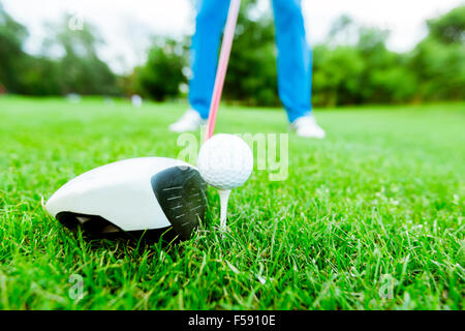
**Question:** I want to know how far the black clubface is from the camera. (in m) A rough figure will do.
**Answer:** Somewhere near 0.23 m.

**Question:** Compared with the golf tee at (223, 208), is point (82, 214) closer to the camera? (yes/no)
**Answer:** Yes

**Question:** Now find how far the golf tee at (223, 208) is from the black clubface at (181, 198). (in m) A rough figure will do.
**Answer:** Roughly 0.04 m.

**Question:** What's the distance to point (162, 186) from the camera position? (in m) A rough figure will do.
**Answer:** Close to 0.22 m.

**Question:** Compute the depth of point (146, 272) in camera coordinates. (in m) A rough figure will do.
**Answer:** I'd estimate 0.21 m.

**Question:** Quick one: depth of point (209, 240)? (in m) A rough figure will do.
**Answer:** It's 0.24 m away.

